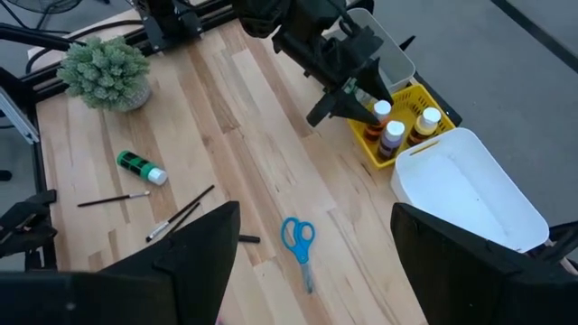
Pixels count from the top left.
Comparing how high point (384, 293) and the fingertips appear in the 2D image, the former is lower.
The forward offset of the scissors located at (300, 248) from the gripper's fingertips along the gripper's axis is 12.2 inches.
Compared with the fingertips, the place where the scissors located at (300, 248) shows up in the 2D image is lower.
